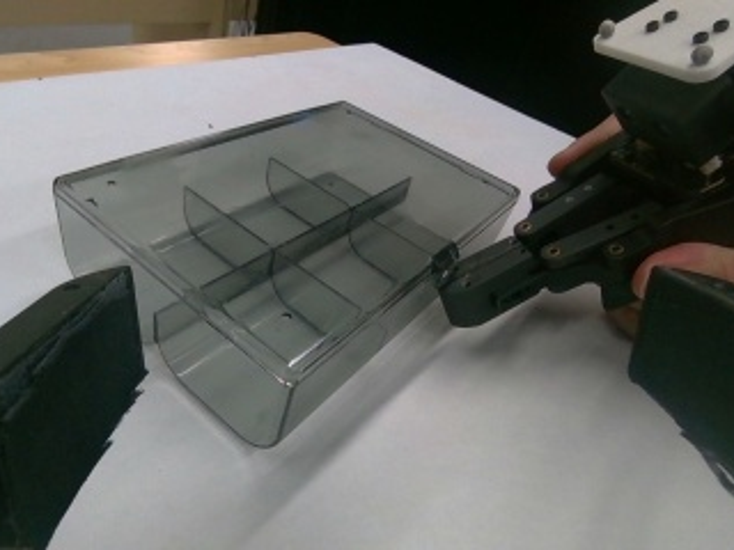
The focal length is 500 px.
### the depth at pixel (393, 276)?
about 25.7 centimetres

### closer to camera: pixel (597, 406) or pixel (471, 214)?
pixel (597, 406)

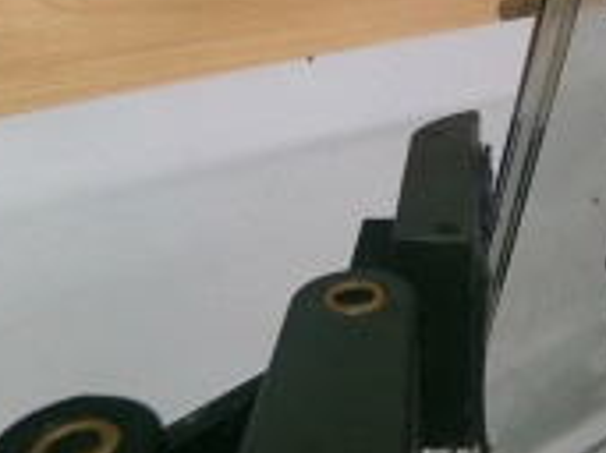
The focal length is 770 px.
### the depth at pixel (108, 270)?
about 23.4 centimetres

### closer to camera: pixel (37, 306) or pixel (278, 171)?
pixel (37, 306)

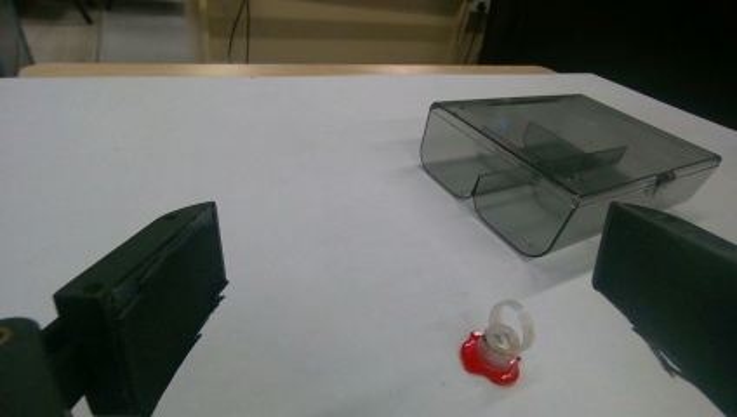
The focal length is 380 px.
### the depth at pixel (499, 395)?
about 14.7 centimetres

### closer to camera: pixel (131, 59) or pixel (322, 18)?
pixel (322, 18)

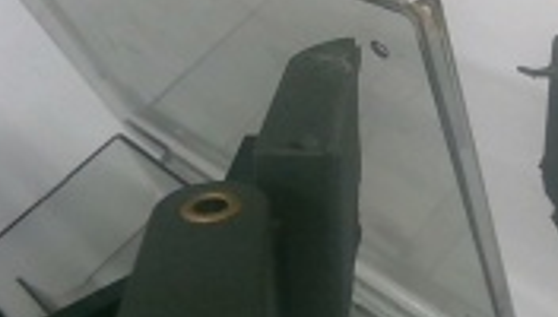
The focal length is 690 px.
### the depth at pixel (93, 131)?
about 36.0 centimetres

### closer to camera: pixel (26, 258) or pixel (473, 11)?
pixel (26, 258)

